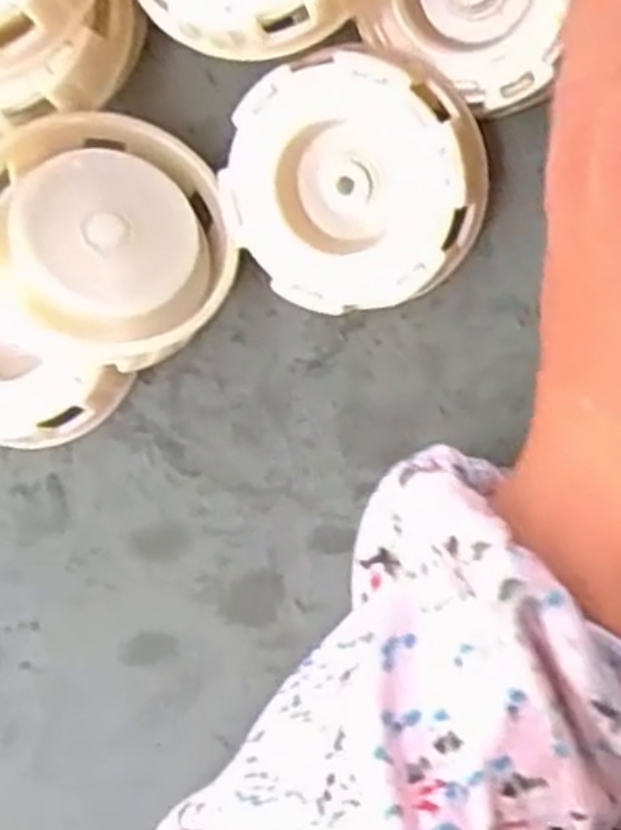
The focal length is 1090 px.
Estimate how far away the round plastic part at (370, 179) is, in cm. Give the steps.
Edge pixels: (217, 176), (489, 176)
Actual size ≈ 6.6 cm
Size in the image = 489 - 217 = 272 px
Depth = focal length × actual size / size in the image = 1090 × 6.6 / 272 = 26.4 cm
